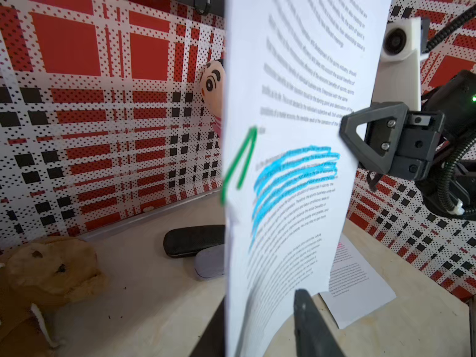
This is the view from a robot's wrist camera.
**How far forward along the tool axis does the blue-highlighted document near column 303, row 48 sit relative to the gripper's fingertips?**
Approx. 5.7 centimetres.

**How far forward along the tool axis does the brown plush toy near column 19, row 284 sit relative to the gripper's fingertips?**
Approx. 13.1 centimetres.

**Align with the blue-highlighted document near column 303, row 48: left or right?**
Right.

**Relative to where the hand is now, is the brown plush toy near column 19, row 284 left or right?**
Left.

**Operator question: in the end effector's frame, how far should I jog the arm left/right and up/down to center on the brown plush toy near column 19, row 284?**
Left 33.2 centimetres, then down 15.4 centimetres.

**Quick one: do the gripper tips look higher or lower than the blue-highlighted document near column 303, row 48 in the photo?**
Lower.

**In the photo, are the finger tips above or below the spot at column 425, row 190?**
Below.

